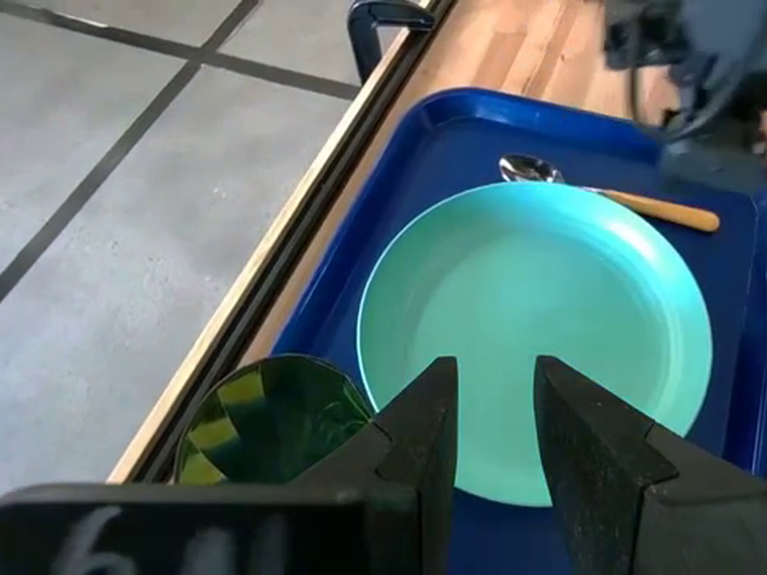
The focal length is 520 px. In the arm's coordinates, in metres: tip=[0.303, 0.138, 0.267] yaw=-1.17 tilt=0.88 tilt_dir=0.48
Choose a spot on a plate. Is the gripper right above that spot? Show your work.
Plate: pixel (526, 272)
Going straight down, the gripper lands at: (509, 528)
Offset right in the picture ≈ 0.024 m
Offset up in the picture ≈ 0.193 m
Picture right, in the arm's axes = (cos(yaw), sin(yaw)) = (cos(-1.17), sin(-1.17)) = (0.390, -0.921)
Picture up, in the arm's axes = (-sin(yaw), cos(yaw)) = (0.921, 0.390)
Move = offset right * picture right + offset up * picture up = 0.024 * (0.390, -0.921) + 0.193 * (0.921, 0.390) = (0.187, 0.053) m
Goal = tip + move = (0.303, 0.138) + (0.187, 0.053) = (0.490, 0.191) m
Length of the move = sqrt(0.187^2 + 0.053^2) = 0.194 m
Lined up (within 0.02 m)? 0.194 >= 0.02, so no
